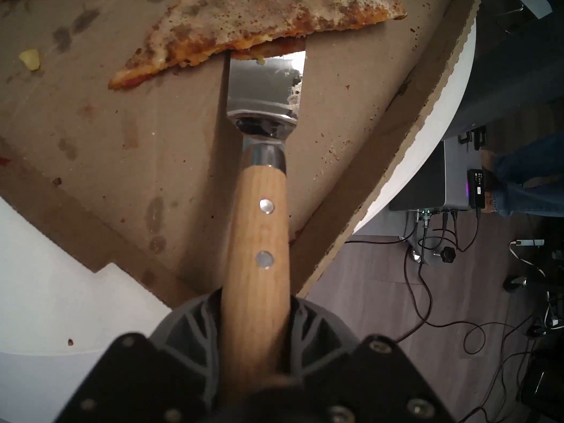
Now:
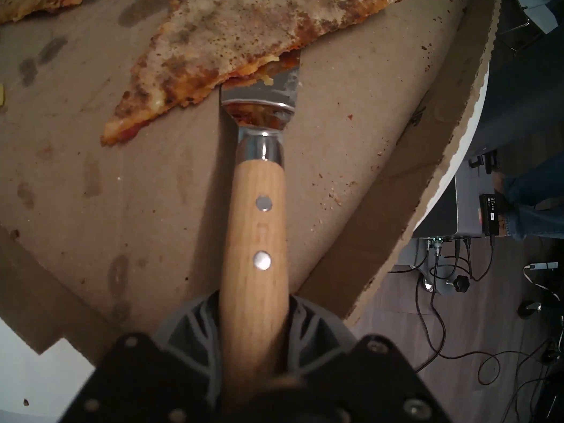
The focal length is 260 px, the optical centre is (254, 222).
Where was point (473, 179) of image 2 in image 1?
[461, 154]
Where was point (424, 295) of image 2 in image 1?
[412, 265]
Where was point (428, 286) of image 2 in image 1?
[416, 256]
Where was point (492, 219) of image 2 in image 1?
[479, 193]
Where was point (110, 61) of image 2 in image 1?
[141, 32]
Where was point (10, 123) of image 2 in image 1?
[48, 85]
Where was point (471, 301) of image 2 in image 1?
[457, 272]
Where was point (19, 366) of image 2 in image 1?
[58, 301]
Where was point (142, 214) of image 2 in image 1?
[174, 164]
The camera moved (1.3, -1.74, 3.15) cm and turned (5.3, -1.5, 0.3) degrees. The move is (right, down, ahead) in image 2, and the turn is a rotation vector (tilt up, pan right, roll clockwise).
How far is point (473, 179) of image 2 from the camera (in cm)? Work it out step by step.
In image 1: (461, 154)
Lens distortion: too large to triangulate
Depth: about 60.1 cm
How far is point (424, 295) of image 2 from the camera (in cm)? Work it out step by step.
In image 1: (412, 265)
Lens distortion: too large to triangulate
Depth: about 92.2 cm
